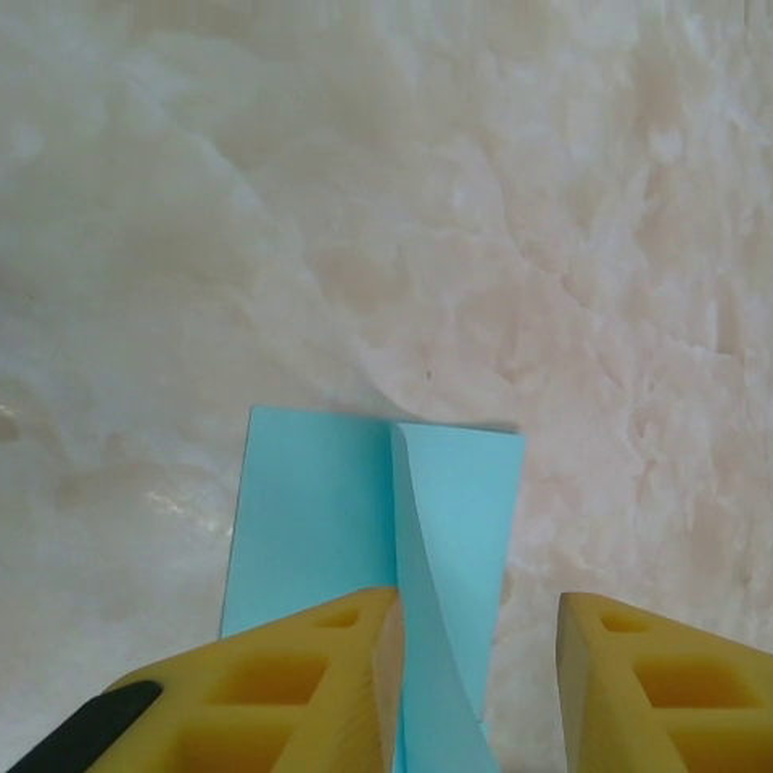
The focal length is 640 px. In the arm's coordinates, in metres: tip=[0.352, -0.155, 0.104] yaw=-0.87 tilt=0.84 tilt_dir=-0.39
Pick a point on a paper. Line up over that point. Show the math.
Paper: at (355, 503)
Spot straight below the gripper: (224, 500)
Offset right in the image ≈ 0.037 m
Offset up in the image ≈ -0.007 m
Image right, in the arm's axes = (cos(yaw), sin(yaw)) = (cos(-0.87), sin(-0.87)) = (0.645, -0.764)
Image up, in the arm's axes = (-sin(yaw), cos(yaw)) = (0.764, 0.645)
Move = offset right × image right + offset up × image up = 0.037 × (0.645, -0.764) + (-0.007) × (0.764, 0.645) = (0.019, -0.033) m
Goal = tip + move = (0.352, -0.155) + (0.019, -0.033) = (0.371, -0.188) m
Length of the move = √(0.019² + (-0.033)²) = 0.038 m
Lined up already (within 0.02 m)? 0.038 ≥ 0.02, so no
